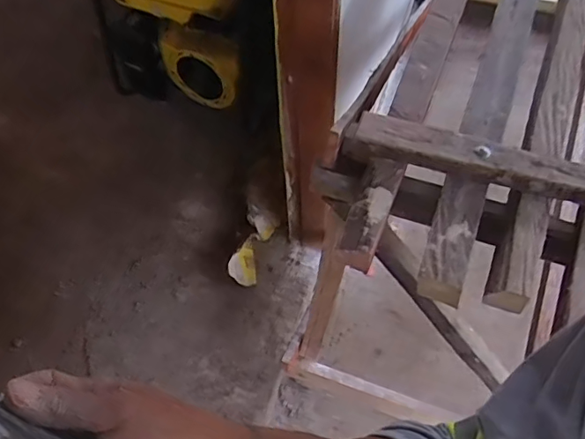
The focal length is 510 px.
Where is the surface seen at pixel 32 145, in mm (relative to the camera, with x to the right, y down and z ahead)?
(-1029, -294, 1980)

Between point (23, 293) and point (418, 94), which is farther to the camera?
point (23, 293)

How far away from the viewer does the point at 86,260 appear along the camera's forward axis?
1675mm

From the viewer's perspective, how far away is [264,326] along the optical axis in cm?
151.6

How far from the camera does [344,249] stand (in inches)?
25.20

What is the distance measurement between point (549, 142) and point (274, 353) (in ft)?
3.17

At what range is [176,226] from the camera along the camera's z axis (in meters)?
1.72

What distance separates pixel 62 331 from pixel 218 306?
482 mm

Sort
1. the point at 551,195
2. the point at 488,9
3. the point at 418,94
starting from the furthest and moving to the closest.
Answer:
the point at 488,9 → the point at 418,94 → the point at 551,195

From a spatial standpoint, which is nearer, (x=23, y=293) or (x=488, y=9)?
(x=23, y=293)

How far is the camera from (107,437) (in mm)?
265

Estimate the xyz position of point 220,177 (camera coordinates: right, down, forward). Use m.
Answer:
(-0.253, -0.143, 1.798)

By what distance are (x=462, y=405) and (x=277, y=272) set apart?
65.0cm

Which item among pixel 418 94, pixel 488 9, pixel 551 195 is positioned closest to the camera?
pixel 551 195

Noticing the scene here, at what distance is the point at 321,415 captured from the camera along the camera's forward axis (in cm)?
144.7

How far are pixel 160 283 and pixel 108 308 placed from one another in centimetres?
17.8

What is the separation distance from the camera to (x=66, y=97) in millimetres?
1969

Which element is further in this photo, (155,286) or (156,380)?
(155,286)

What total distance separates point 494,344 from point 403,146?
1079 mm

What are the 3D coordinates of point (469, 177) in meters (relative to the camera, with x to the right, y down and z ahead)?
(0.218, -0.050, 0.673)

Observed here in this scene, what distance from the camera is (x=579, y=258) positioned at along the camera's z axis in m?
0.63

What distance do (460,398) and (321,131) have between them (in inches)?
33.75

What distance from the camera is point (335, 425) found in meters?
1.43
